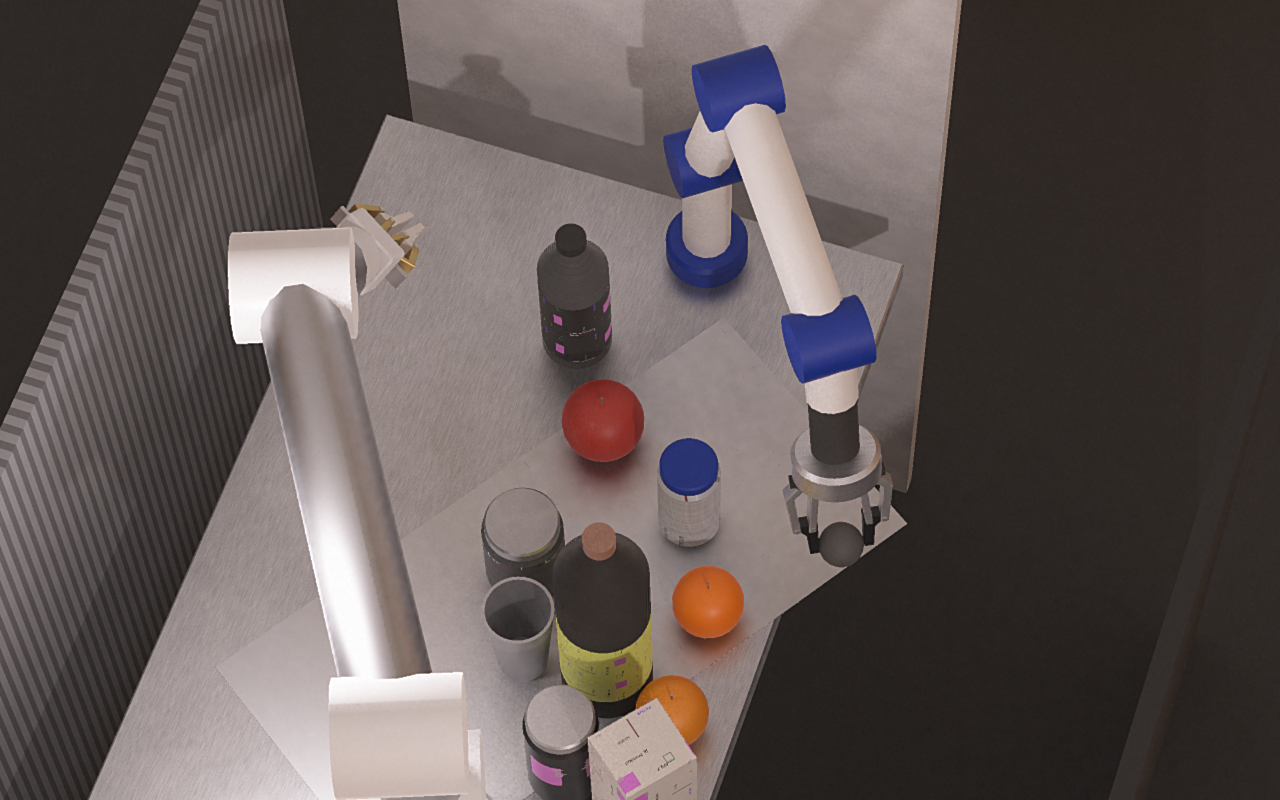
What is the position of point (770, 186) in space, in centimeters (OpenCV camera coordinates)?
(11.6, -18.9, 343.3)

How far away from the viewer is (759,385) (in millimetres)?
3839

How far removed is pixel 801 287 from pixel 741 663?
451 mm

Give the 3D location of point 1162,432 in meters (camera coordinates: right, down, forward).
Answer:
(0.617, 0.038, 4.567)

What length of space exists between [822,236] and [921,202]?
0.536ft

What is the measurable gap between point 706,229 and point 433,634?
1.587 feet

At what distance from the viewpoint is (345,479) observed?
3.289 m

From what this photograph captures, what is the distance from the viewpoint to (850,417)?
3490mm

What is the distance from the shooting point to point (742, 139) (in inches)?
135.45

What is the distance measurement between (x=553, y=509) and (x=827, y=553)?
264 mm

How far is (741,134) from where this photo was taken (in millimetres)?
3440

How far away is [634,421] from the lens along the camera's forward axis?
375.6 cm

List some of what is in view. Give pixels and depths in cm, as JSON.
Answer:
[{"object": "ball", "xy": [841, 544], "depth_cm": 361.2}, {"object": "jar", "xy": [522, 536], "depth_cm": 364.9}]

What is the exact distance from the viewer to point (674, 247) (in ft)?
12.708

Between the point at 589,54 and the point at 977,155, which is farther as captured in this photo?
the point at 977,155

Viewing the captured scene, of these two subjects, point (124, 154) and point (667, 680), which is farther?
point (124, 154)

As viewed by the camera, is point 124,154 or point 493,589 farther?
point 124,154

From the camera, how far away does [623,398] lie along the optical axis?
3.756m
